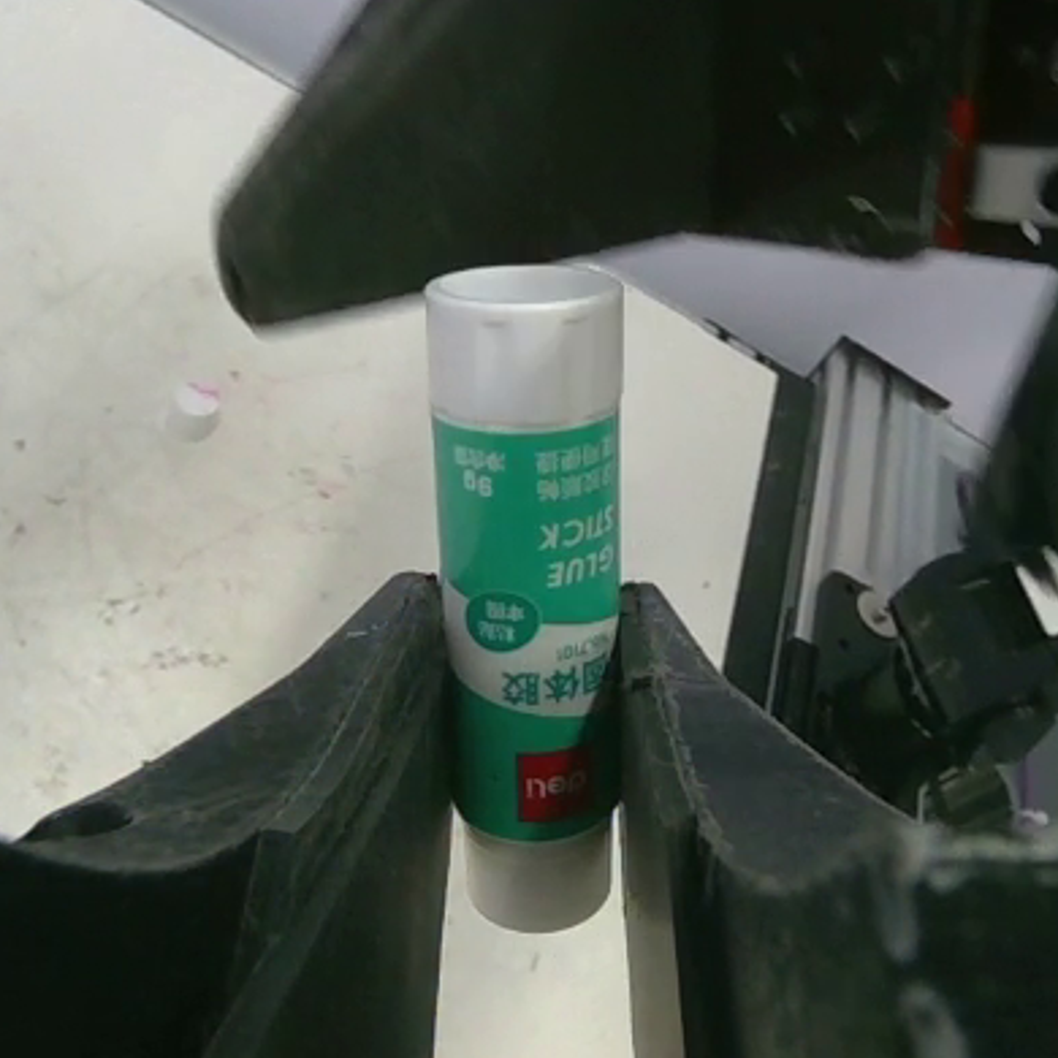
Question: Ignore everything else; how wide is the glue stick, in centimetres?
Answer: 1.8

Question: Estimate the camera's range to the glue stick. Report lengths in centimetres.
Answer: 10.8

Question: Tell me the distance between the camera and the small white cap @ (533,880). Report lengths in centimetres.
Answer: 13.3

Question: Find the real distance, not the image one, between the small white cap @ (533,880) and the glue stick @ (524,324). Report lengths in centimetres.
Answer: 6.5

